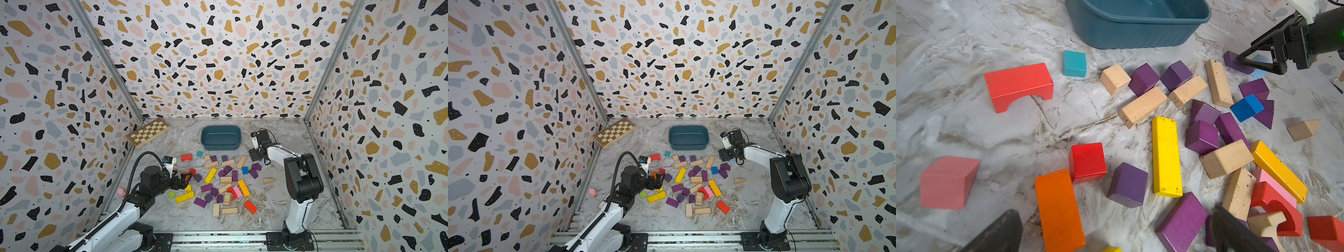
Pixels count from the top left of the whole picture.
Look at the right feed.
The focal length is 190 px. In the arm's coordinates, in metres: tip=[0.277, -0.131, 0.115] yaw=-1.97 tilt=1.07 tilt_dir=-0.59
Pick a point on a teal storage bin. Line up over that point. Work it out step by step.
Teal storage bin: at (1127, 33)
Going straight down, the gripper lands at: (1081, 226)
Offset right in the picture ≈ 0.035 m
Offset up in the picture ≈ 0.213 m
Picture right, in the arm's axes = (cos(yaw), sin(yaw)) = (cos(-1.97), sin(-1.97)) = (-0.389, -0.921)
Picture up, in the arm's axes = (-sin(yaw), cos(yaw)) = (0.921, -0.389)
Move = offset right × picture right + offset up × picture up = 0.035 × (-0.389, -0.921) + 0.213 × (0.921, -0.389) = (0.183, -0.115) m
New position = tip + move = (0.277, -0.131) + (0.183, -0.115) = (0.460, -0.246) m
Distance to move = √(0.183² + (-0.115)²) = 0.216 m
Lined up before the move (within 0.02 m)? 0.216 ≥ 0.02, so no
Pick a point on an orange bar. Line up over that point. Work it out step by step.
Orange bar: at (1058, 212)
Going straight down, the gripper lands at: (1081, 226)
Offset right in the picture ≈ -0.025 m
Offset up in the picture ≈ 0.007 m
Picture right, in the arm's axes = (cos(yaw), sin(yaw)) = (cos(-1.97), sin(-1.97)) = (-0.389, -0.921)
Picture up, in the arm's axes = (-sin(yaw), cos(yaw)) = (0.921, -0.389)
Move = offset right × picture right + offset up × picture up = -0.025 × (-0.389, -0.921) + 0.007 × (0.921, -0.389) = (0.016, 0.020) m
New position = tip + move = (0.277, -0.131) + (0.016, 0.020) = (0.293, -0.111) m
Distance to move = √(0.016² + 0.020²) = 0.026 m
Lined up before the move (within 0.02 m)? 0.026 ≥ 0.02, so no
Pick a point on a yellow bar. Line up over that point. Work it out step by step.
Yellow bar: at (1166, 155)
Going straight down, the gripper lands at: (1081, 226)
Offset right in the picture ≈ 0.089 m
Offset up in the picture ≈ 0.066 m
Picture right, in the arm's axes = (cos(yaw), sin(yaw)) = (cos(-1.97), sin(-1.97)) = (-0.389, -0.921)
Picture up, in the arm's axes = (-sin(yaw), cos(yaw)) = (0.921, -0.389)
Move = offset right × picture right + offset up × picture up = 0.089 × (-0.389, -0.921) + 0.066 × (0.921, -0.389) = (0.026, -0.108) m
New position = tip + move = (0.277, -0.131) + (0.026, -0.108) = (0.303, -0.239) m
Distance to move = √(0.026² + (-0.108)²) = 0.111 m
Lined up before the move (within 0.02 m)? 0.111 ≥ 0.02, so no
